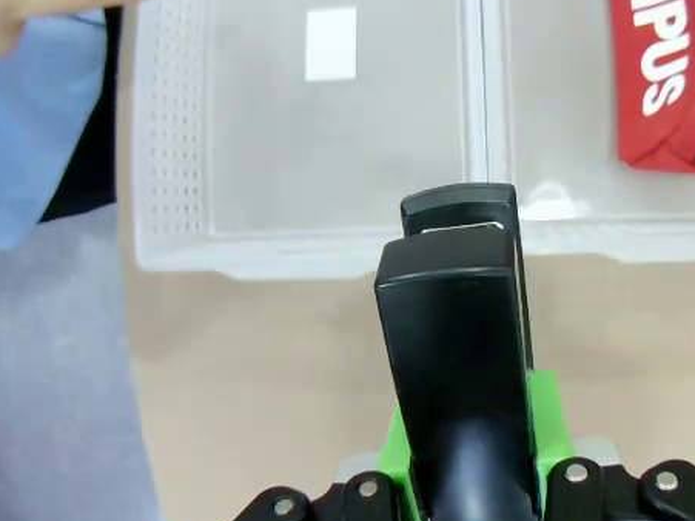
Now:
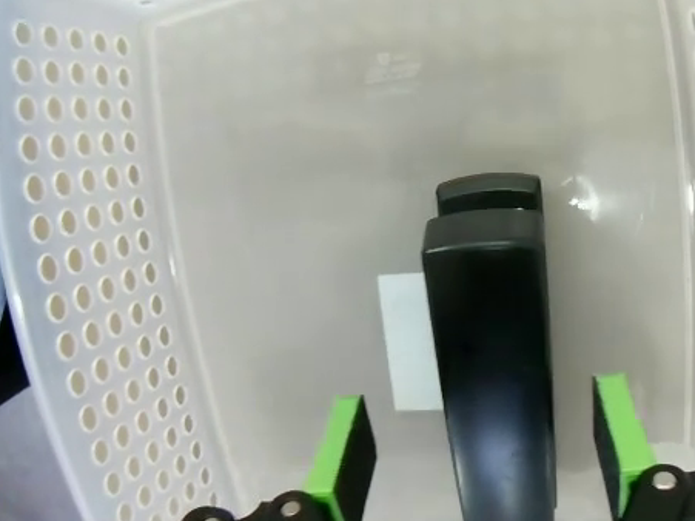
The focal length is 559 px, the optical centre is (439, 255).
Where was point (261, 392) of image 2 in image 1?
[238, 76]
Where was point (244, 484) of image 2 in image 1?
[214, 138]
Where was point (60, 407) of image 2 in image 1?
[148, 30]
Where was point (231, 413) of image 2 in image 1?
[219, 91]
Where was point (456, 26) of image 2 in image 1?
out of view
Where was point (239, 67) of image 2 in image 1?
out of view
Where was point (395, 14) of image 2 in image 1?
out of view
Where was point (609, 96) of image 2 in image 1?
out of view
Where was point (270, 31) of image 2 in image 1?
out of view
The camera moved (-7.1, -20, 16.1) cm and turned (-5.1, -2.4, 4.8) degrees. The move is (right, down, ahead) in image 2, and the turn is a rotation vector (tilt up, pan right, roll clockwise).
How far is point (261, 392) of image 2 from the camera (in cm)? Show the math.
Same point in image 1: (238, 76)
Lens distortion: too large to triangulate
Depth ≈ 20.1 cm
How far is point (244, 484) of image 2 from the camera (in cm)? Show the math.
Same point in image 1: (214, 138)
Lens distortion: too large to triangulate
Depth ≈ 21.1 cm
